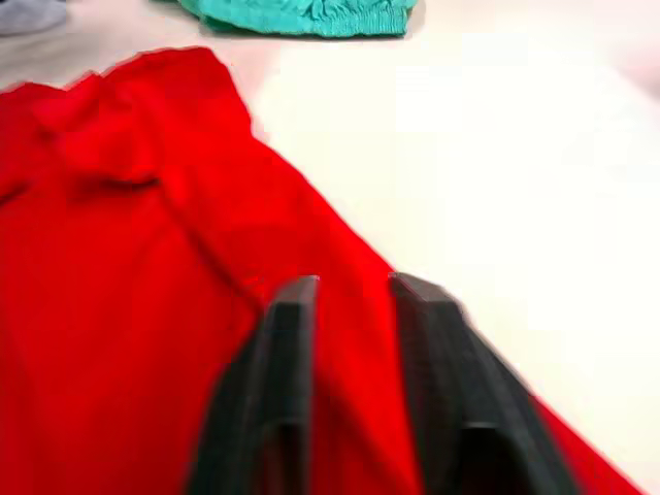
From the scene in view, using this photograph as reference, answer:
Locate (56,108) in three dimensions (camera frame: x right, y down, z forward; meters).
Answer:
(-0.164, -0.081, 0.239)

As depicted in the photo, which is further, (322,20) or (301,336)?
(322,20)

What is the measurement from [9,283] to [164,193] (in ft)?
0.265

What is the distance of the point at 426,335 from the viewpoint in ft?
0.232

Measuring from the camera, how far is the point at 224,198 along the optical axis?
0.679 ft

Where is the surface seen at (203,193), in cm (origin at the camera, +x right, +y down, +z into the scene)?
(-6.6, -2.7, 21.0)

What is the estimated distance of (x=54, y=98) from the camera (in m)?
0.248

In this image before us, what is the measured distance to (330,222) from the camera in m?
0.187

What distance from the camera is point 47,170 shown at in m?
0.223

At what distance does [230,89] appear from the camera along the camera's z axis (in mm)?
287

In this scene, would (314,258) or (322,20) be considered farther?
(322,20)

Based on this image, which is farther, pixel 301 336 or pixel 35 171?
pixel 35 171

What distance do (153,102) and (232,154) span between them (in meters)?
0.080

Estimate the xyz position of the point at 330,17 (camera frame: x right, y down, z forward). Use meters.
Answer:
(0.000, -0.216, 0.381)

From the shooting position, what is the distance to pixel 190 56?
30.8cm

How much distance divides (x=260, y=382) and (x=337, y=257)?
0.114 meters

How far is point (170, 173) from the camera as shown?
0.724ft

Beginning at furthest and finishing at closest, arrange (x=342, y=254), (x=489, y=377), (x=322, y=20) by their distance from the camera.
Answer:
(x=322, y=20) > (x=342, y=254) > (x=489, y=377)

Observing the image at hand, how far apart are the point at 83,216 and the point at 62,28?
12.83 inches

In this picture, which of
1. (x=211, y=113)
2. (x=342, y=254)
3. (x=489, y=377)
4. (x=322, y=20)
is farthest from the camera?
(x=322, y=20)

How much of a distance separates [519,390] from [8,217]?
246mm

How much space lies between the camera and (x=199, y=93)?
27.8cm

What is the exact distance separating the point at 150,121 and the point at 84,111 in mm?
40
